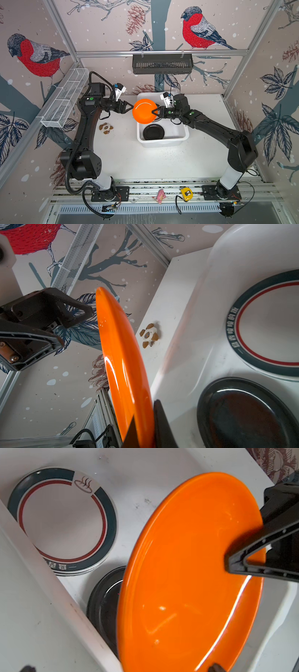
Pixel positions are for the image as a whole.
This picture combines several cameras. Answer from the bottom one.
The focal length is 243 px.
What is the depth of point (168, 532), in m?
0.152
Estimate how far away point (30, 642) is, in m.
0.344
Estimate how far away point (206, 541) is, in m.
0.178
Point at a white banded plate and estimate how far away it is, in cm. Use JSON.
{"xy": [63, 521], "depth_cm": 41.0}
